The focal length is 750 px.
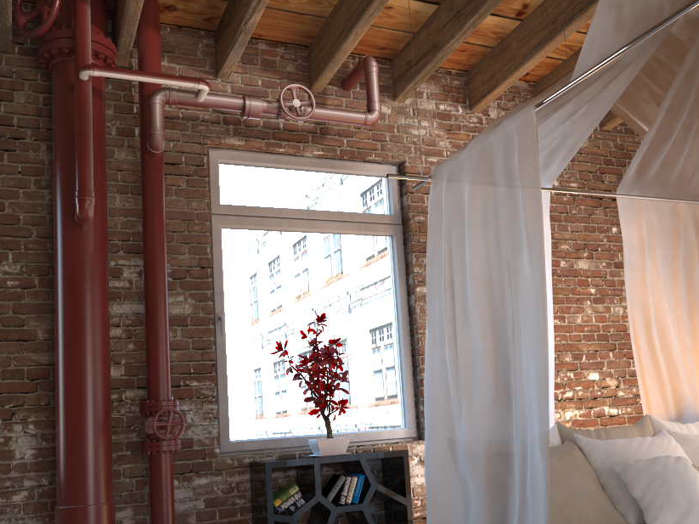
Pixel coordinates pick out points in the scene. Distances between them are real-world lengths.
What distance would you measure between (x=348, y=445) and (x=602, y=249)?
243 centimetres

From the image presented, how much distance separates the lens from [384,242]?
16.0 ft

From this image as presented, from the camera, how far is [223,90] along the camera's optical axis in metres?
4.56

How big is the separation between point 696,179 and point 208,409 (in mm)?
2866

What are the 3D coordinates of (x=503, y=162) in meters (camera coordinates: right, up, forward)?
(0.58, 0.38, 2.88)

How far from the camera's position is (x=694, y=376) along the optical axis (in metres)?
3.83

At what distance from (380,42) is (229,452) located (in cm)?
269

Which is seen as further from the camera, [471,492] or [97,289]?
[97,289]

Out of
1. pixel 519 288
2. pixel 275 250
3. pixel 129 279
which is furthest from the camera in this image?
pixel 275 250

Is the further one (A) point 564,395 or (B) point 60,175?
(A) point 564,395

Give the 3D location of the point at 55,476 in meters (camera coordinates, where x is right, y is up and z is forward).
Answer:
(-1.47, -1.08, 3.71)

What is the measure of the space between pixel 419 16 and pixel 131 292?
2343 millimetres

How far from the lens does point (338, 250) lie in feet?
15.5

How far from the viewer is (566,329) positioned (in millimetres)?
5184

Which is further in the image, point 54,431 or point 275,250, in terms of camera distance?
point 275,250

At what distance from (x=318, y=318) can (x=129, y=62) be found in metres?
1.79

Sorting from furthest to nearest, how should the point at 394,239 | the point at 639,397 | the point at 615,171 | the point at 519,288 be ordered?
the point at 615,171, the point at 639,397, the point at 394,239, the point at 519,288

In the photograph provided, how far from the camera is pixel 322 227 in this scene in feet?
15.4

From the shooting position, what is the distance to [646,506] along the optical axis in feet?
9.81

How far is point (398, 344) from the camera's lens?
15.6 ft

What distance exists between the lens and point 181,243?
13.9 feet

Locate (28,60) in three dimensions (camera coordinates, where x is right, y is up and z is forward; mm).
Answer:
(-1715, 1066, 4143)

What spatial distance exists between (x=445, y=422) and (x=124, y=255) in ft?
6.69
